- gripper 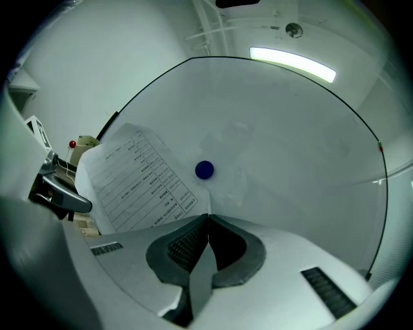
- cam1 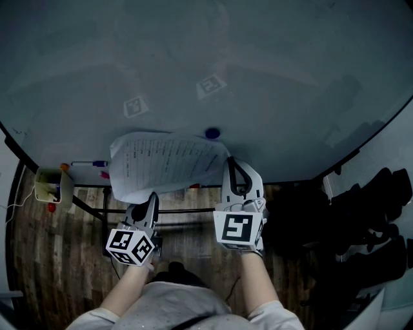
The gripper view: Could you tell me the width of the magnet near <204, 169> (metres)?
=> Maybe 0.03 m.
